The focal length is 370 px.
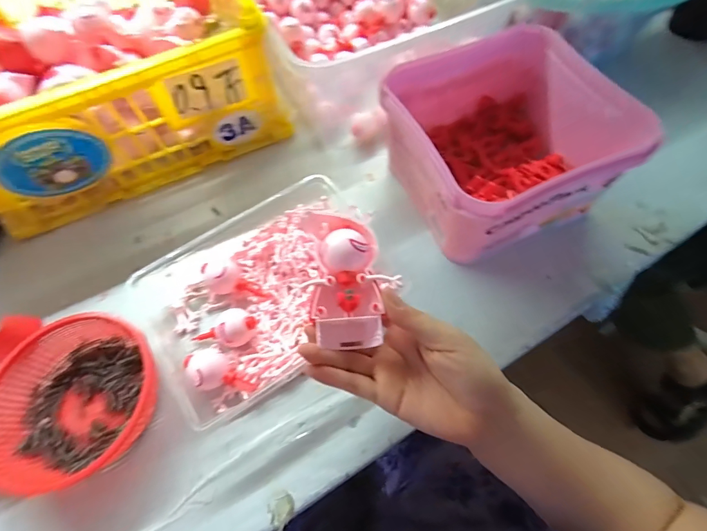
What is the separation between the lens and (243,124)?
453 mm

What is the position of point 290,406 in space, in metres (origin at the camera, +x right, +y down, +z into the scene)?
(-0.056, 0.124, 0.328)

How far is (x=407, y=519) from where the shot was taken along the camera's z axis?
451 millimetres

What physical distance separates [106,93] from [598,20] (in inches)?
21.91

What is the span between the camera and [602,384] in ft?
3.11

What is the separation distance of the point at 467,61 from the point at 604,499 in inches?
16.30

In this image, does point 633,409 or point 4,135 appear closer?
point 4,135

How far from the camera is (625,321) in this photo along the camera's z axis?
80.7 centimetres

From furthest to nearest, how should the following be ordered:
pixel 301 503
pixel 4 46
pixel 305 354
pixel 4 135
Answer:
pixel 4 46, pixel 4 135, pixel 301 503, pixel 305 354

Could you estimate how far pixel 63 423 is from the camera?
329mm

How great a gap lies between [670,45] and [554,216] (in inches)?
20.86

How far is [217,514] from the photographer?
0.29 m

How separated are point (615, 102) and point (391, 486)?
51.9 cm

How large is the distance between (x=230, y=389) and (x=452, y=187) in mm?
260

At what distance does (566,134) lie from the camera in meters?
0.40

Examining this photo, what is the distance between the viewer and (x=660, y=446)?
918mm

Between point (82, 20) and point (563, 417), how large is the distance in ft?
4.42

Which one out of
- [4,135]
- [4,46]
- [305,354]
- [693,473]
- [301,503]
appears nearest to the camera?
[305,354]

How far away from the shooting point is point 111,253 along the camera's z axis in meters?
0.41

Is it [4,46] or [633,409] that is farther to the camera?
[633,409]

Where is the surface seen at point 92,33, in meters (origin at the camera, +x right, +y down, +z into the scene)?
(-0.308, -0.273, 0.437)

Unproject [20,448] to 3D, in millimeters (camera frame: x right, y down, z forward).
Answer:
(-274, 151, 306)

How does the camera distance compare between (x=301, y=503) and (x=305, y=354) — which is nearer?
(x=305, y=354)
